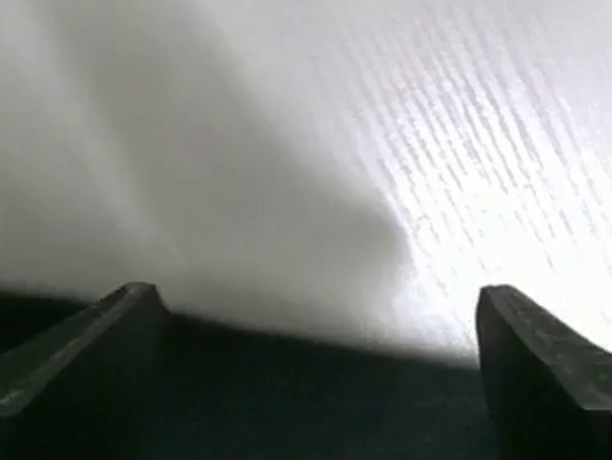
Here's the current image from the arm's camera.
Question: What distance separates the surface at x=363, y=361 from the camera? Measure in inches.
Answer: 6.9 in

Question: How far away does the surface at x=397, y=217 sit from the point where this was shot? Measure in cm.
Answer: 17.2 cm

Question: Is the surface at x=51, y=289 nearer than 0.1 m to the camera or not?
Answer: No

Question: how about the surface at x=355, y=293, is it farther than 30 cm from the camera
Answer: No

